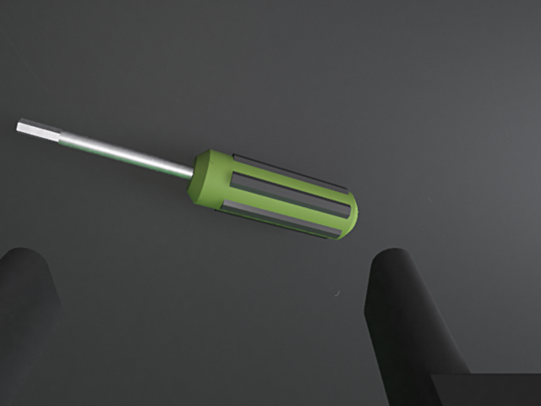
[request] What is the Euclidean distance between the screwdriver at [233, 184] and the surface at [179, 171]? Tell me briefly.
[reply] Best guess: 0.016 meters.
[request] What is the Euclidean distance between the surface at [447, 292] and the surface at [49, 206]? Tell me briefly.
[reply] Best guess: 0.152 meters.
[request] What is the Euclidean distance between the surface at [201, 245] and the surface at [312, 232]? Tell me briefly.
[reply] Best guess: 0.038 meters.
[request] What is the Euclidean distance between the surface at [241, 112] and the surface at [202, 199]? Tell me briefly.
[reply] Best guess: 0.031 meters.
[request] What's the range from the camera to the screwdriver at [233, 184]? Answer in a sentence.
[reply] Its depth is about 0.112 meters.
[request] Depth to the surface at [312, 232], please. Answer in a sentence.
[reply] It's about 0.125 meters away.
[request] Which is the closer of the two, the surface at [447, 292] or the surface at [179, 171]? Tell me briefly.
[reply] Going with the surface at [179, 171].
[request] How far from the camera would you say the surface at [241, 112] is? Tell me briefly.
[reply] Close to 0.125 meters.
